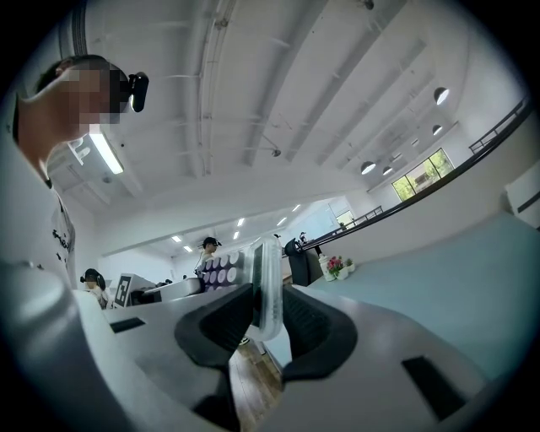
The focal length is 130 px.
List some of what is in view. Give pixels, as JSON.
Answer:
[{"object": "calculator", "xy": [262, 287]}]

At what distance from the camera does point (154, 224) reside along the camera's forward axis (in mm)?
2039

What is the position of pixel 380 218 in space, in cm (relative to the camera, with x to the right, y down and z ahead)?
(66.7, -0.5, 62.6)

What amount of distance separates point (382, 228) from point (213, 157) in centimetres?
296.6

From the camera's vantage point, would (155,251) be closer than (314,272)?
No

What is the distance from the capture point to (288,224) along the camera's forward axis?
606.0 centimetres

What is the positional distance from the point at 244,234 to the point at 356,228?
5.54m

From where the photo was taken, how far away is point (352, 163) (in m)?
4.70

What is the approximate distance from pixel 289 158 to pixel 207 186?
263.1cm

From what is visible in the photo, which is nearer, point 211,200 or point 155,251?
point 211,200

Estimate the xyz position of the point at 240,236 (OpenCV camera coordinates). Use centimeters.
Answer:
(-143.3, 82.2, 602.7)

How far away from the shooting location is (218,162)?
283.0 centimetres

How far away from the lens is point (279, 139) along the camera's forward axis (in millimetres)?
3000

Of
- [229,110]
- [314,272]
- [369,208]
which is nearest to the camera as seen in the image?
[314,272]

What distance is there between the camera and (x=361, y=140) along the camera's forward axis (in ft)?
12.12

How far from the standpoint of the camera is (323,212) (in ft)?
17.91

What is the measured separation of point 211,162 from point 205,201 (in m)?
0.86

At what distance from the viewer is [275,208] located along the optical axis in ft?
10.87
